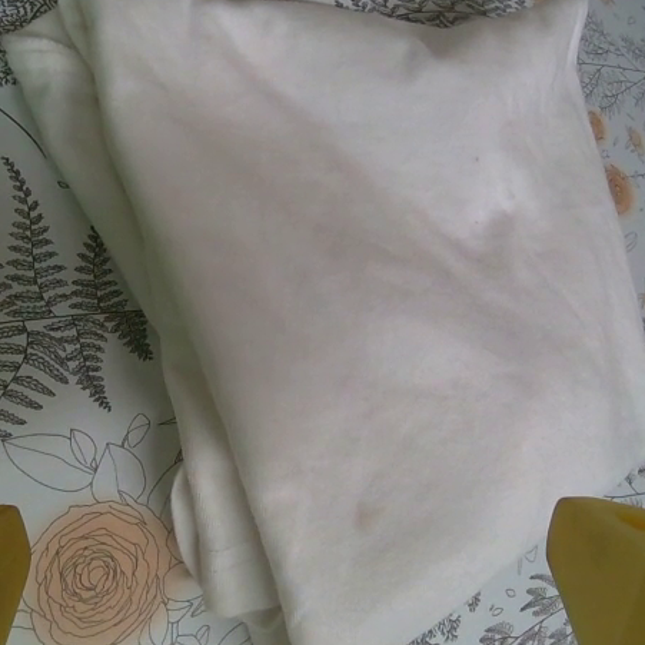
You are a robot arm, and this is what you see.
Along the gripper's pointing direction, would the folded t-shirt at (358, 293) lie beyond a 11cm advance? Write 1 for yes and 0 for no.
0

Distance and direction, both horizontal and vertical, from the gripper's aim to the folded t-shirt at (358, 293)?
Right: 2.3cm; up: 0.6cm.

